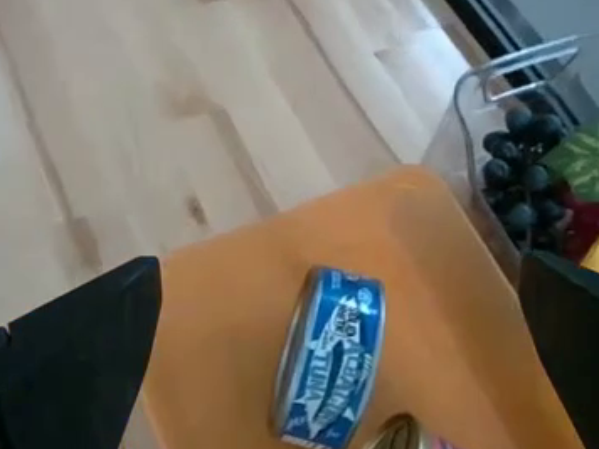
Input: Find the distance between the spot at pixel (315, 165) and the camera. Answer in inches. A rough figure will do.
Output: The camera is 15 in from the spot at pixel (315, 165).
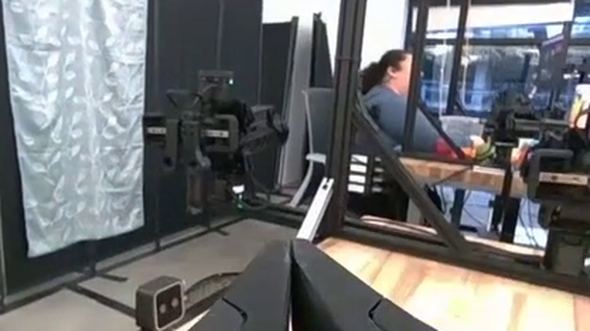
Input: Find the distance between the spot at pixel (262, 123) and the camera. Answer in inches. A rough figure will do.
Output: The camera is 39 in from the spot at pixel (262, 123).
